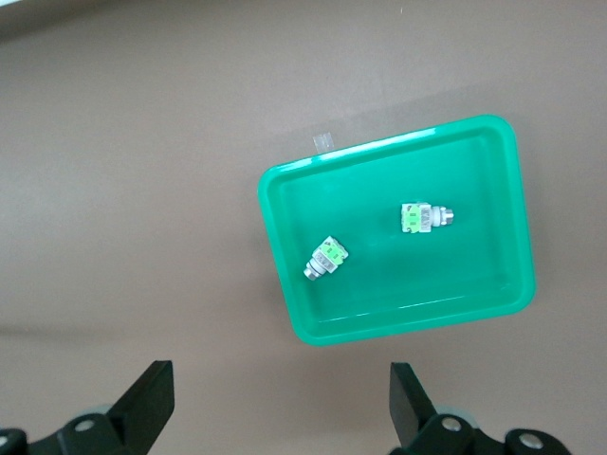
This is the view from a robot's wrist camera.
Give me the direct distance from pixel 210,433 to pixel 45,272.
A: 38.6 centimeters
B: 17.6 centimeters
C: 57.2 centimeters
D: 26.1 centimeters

A

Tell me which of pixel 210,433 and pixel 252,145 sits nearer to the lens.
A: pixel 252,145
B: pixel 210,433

A

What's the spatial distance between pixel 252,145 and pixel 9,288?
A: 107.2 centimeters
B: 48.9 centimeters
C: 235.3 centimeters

B

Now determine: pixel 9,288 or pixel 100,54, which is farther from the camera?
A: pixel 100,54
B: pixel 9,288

B

